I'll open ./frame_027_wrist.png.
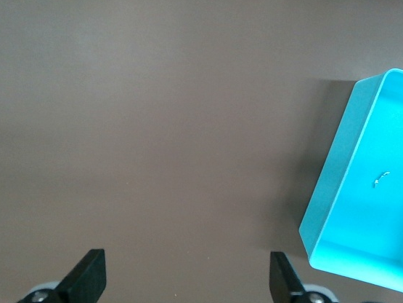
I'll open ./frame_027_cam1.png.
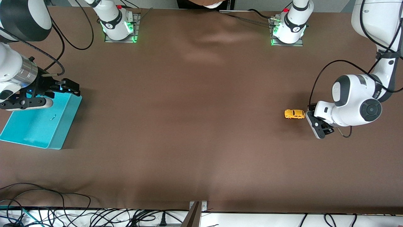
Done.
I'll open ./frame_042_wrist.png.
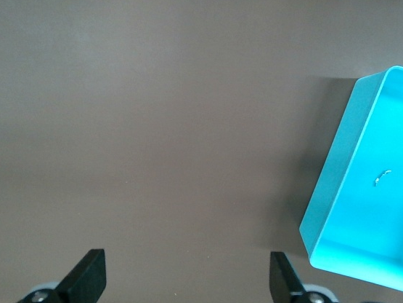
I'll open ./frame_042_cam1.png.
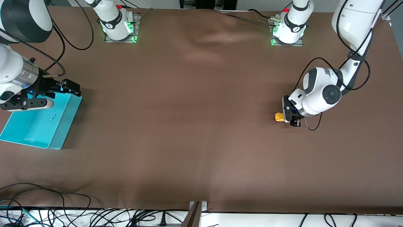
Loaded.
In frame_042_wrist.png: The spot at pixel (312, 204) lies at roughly fifty-one centimetres from the camera.
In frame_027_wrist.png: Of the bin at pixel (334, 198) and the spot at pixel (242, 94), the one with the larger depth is the spot at pixel (242, 94).
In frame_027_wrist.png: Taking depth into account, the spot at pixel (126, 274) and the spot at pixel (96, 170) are twenty-two centimetres apart.
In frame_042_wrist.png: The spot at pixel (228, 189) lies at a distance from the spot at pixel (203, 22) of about thirty centimetres.
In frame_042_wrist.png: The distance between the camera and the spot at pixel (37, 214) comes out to fifty-six centimetres.
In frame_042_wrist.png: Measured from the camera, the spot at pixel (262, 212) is fifty-three centimetres away.
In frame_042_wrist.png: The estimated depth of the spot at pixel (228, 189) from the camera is fifty-three centimetres.
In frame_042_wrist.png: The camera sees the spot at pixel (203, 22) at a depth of forty-seven centimetres.
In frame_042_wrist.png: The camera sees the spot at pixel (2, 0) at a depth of forty-eight centimetres.
